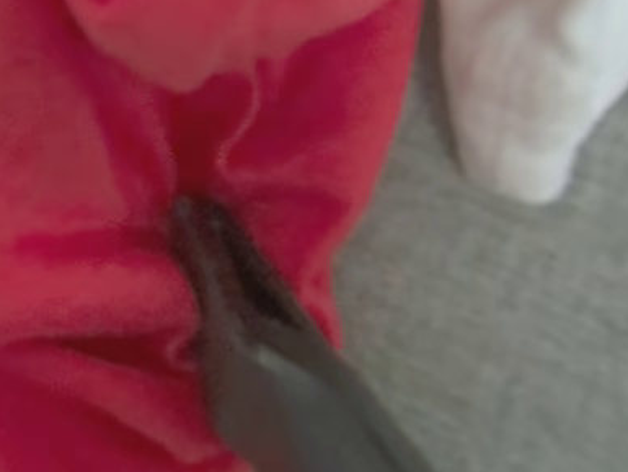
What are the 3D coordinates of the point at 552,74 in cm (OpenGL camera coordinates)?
(2.8, 2.0, -11.1)

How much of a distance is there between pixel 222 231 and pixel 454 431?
3.9 centimetres

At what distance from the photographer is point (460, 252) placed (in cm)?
11.7

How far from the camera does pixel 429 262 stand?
11.5 centimetres

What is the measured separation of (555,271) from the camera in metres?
0.121

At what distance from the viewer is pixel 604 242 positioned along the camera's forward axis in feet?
0.406

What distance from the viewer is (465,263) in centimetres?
11.6

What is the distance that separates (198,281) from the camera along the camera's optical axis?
91 mm

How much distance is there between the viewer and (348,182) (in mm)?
103

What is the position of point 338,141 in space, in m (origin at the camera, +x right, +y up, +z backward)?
(0.003, 0.011, -0.101)

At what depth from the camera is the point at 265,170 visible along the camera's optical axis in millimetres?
100

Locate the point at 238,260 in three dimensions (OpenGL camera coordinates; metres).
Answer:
(-0.008, -0.003, -0.092)

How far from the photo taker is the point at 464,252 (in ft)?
0.383
